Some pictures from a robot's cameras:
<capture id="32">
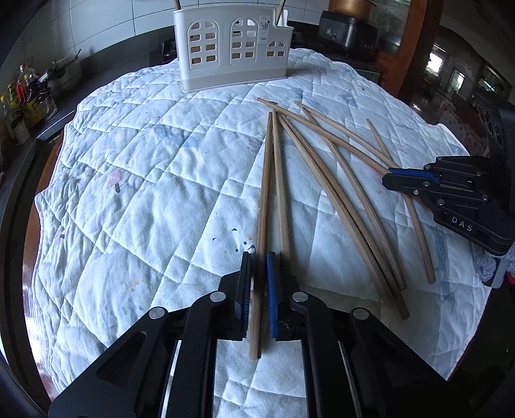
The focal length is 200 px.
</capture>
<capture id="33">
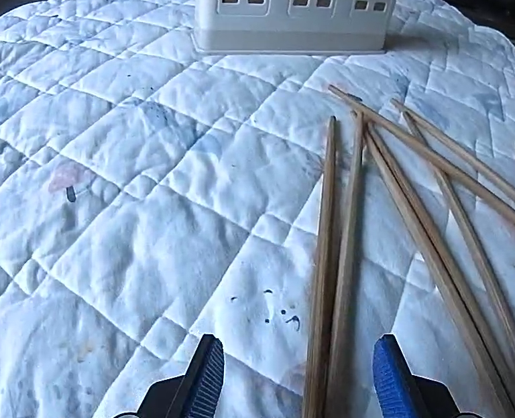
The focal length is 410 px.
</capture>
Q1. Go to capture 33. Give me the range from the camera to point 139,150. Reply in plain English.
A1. Maybe 9.7 in.

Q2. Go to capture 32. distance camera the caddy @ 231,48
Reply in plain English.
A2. About 8.9 in from the camera.

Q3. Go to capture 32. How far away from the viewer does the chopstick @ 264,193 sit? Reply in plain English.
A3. It's 6.1 in away.

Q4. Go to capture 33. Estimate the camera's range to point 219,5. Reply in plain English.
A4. Roughly 12.7 in.

